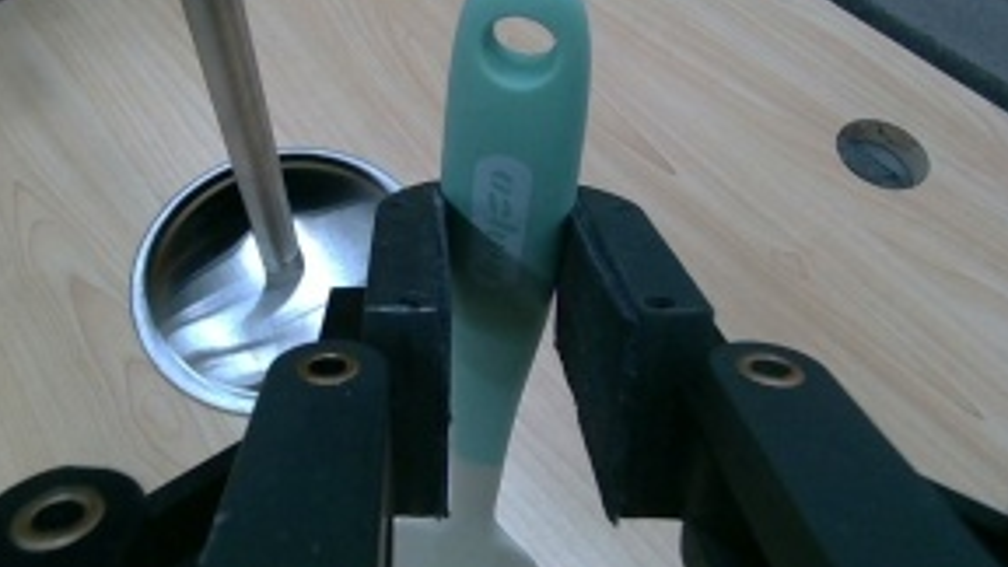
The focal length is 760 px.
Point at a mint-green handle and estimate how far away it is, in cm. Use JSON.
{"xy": [516, 92], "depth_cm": 8.9}
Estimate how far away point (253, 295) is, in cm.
35.9
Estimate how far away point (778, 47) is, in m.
0.461
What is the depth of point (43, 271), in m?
0.368
